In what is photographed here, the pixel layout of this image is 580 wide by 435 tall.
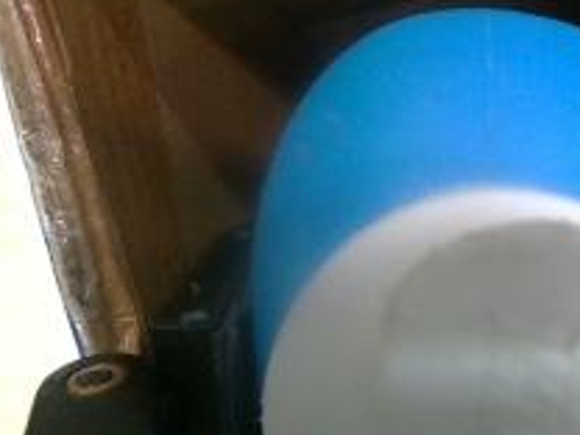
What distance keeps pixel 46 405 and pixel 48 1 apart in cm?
4.7

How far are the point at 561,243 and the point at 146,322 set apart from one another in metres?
0.050

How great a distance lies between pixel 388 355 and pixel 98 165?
48 millimetres

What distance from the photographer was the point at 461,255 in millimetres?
53

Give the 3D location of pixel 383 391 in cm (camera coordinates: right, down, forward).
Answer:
(0.9, 1.6, 5.5)

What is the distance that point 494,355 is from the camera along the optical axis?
5.2 centimetres

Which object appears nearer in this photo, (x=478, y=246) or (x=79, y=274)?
(x=478, y=246)

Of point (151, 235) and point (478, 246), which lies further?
point (151, 235)

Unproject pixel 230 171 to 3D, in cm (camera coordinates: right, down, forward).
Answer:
(-1.0, -0.8, 11.3)

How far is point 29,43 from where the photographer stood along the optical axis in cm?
7.6

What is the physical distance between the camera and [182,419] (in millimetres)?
73

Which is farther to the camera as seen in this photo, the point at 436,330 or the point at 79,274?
the point at 79,274

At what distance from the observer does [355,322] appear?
2.19 inches

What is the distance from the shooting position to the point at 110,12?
91mm

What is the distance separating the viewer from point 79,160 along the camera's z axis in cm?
8.0

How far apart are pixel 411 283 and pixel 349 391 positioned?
12mm

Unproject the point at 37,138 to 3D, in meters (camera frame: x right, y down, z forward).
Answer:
(-0.029, -0.009, 0.077)

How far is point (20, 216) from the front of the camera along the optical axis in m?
0.293

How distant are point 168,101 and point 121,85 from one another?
14mm

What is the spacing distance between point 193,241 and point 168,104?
0.026 m

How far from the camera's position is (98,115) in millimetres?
85
